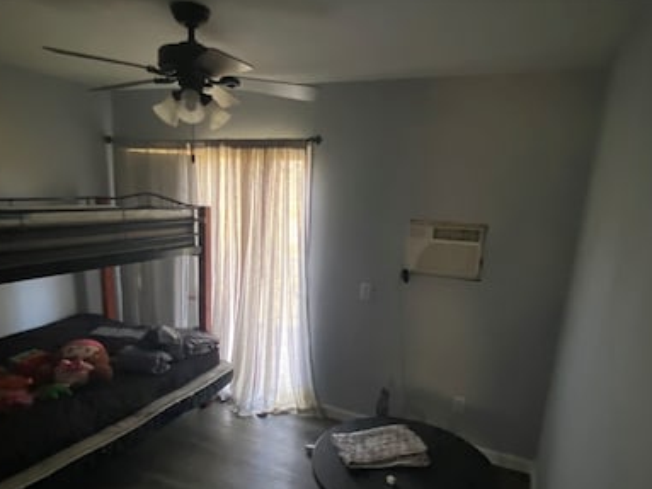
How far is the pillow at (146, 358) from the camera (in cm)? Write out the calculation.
Edge pixels: (113, 356), (172, 366)
Actual size ≈ 38.9 cm
Size in pixels = √((172 - 113)² + (366 - 356)²) = 60 px
Focal length ≈ 440 px
Depth = focal length × actual size / size in pixels = 440 × 38.9 / 60 = 285.3 cm
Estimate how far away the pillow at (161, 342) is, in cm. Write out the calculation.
Edge pixels: (142, 335), (186, 354)
Actual size ≈ 33.6 cm
Size in pixels = √((186 - 142)² + (354 - 335)²) = 48 px
Depth = focal length × actual size / size in pixels = 440 × 33.6 / 48 = 308.0 cm
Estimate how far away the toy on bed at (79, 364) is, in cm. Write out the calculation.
Edge pixels: (54, 369), (112, 368)
Actual size ≈ 36.1 cm
Size in pixels = √((112 - 54)² + (369 - 368)²) = 58 px
Depth = focal length × actual size / size in pixels = 440 × 36.1 / 58 = 273.9 cm
